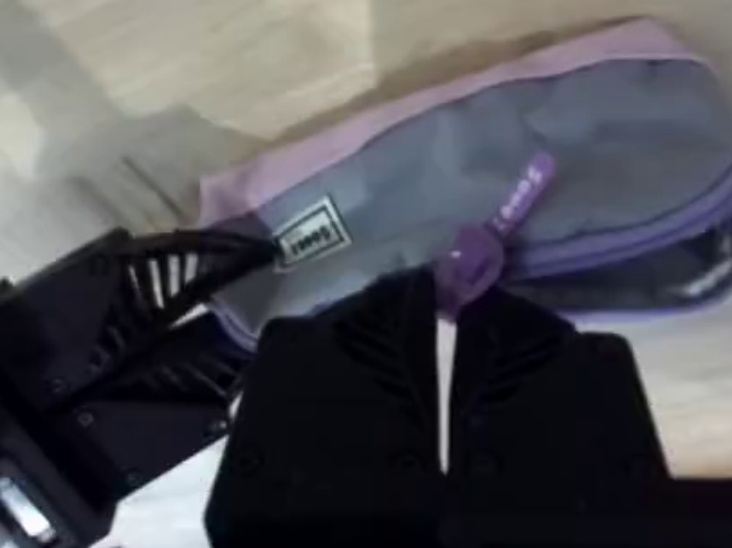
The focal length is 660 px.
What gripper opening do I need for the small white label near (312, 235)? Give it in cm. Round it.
roughly 2 centimetres
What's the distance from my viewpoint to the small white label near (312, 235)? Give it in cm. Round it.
roughly 26 centimetres
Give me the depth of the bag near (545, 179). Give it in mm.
roughly 213 millimetres
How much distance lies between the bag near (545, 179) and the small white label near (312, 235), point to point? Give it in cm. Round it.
roughly 10 centimetres
